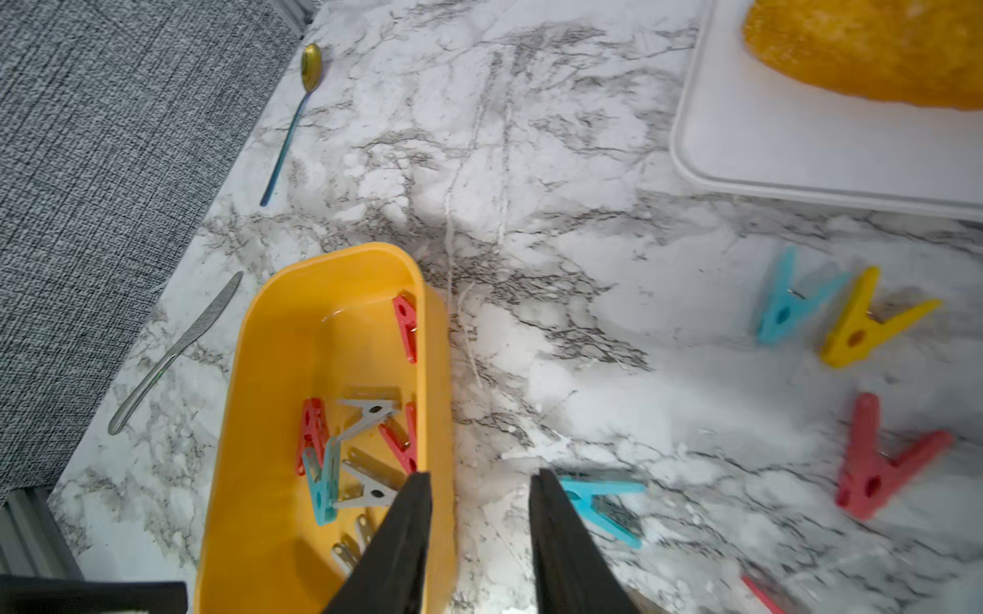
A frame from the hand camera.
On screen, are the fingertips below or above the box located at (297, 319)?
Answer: Below.
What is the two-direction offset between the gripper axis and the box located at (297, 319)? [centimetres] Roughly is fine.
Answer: 16cm left / 6cm down.
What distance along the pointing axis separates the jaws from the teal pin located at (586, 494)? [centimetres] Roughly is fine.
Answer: 7cm.
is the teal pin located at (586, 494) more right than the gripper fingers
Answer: Yes.
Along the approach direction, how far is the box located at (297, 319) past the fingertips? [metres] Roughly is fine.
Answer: 0.20m.
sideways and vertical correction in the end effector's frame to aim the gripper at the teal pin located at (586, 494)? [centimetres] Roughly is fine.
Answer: 6cm right / 10cm down.
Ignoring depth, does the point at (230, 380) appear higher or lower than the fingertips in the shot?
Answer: Higher.
